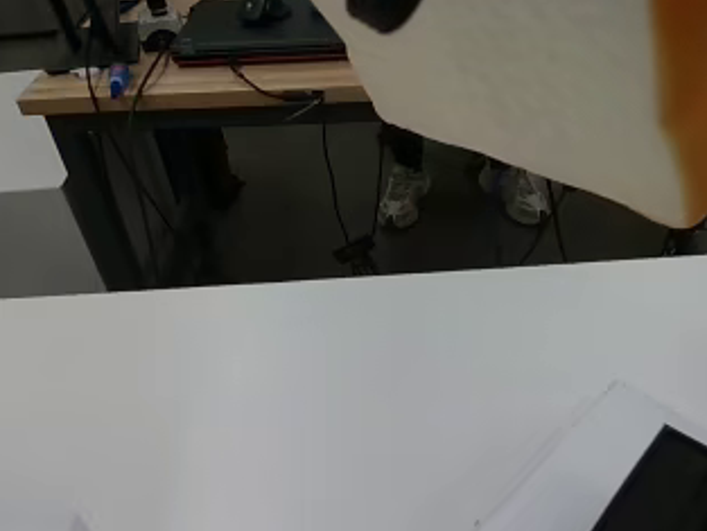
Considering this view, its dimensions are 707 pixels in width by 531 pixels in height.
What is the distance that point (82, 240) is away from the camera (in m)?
1.45

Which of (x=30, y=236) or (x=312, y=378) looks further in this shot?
(x=30, y=236)

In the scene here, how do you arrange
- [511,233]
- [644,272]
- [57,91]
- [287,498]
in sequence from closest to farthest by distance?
[287,498] < [644,272] < [57,91] < [511,233]

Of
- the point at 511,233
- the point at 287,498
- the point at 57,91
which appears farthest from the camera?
the point at 511,233

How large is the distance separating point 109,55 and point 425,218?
1167mm

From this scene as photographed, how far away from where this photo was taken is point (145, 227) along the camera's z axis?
1.65m

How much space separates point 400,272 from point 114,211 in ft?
2.83

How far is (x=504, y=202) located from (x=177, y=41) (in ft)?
4.03

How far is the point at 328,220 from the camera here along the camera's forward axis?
2.21 meters

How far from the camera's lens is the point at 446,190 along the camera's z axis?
2277 millimetres

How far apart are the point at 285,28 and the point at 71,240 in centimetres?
63.6

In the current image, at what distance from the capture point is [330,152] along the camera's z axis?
8.205 feet

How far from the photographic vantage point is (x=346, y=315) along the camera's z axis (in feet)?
2.06

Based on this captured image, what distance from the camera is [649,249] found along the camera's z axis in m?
1.99

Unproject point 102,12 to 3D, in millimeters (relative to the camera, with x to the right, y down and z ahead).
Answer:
(-448, -454, 1240)

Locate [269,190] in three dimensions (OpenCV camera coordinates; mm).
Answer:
(-286, -256, 2347)

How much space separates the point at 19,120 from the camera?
1.58 m

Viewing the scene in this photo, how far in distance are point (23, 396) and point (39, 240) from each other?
3.153ft

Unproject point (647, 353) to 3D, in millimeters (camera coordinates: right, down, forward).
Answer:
(243, 73, 570)

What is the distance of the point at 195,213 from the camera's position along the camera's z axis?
80.65 inches

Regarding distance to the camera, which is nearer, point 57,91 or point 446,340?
point 446,340

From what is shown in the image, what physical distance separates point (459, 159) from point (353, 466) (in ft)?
6.55
